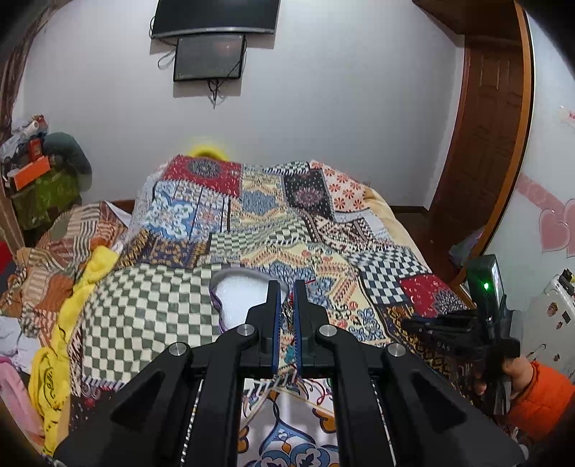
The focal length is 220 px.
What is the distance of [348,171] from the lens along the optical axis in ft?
5.296

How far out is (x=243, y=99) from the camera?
1144 mm

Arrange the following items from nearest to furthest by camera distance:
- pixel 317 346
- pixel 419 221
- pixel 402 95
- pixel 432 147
pixel 317 346, pixel 402 95, pixel 432 147, pixel 419 221

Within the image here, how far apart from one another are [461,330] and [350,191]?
0.589m

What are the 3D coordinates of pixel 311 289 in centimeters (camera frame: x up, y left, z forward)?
(-8.3, -3.3, 31.3)

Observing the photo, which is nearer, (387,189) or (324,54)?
(324,54)

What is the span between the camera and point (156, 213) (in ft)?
1.413

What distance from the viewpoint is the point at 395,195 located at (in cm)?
187.8

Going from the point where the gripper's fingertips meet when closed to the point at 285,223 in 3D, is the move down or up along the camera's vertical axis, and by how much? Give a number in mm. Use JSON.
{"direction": "up", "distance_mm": 51}

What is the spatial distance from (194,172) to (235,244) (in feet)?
1.086

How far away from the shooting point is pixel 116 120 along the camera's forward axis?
94.7cm

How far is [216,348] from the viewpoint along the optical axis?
6.8 cm

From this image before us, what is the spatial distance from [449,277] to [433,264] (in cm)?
16.1

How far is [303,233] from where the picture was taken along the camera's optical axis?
1.446 ft

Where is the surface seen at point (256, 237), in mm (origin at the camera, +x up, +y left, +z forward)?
(-11, 66, 452)

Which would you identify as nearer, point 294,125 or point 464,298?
point 464,298

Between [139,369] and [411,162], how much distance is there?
2.134 meters

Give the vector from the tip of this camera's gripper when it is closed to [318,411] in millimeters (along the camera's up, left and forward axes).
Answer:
(-128, -28, 18)

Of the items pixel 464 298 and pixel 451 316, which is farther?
pixel 464 298

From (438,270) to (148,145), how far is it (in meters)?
2.157

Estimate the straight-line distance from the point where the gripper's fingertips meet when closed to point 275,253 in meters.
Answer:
0.243

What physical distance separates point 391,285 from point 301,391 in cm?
23.8

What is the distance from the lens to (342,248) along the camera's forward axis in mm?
446

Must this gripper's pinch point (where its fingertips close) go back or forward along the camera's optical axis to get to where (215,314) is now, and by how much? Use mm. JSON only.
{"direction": "forward", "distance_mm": 130}

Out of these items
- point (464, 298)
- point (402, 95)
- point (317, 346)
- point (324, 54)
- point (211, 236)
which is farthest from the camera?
point (402, 95)

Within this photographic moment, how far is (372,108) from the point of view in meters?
1.342

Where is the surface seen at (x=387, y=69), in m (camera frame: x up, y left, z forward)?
(1.186, -0.725, 1.170)
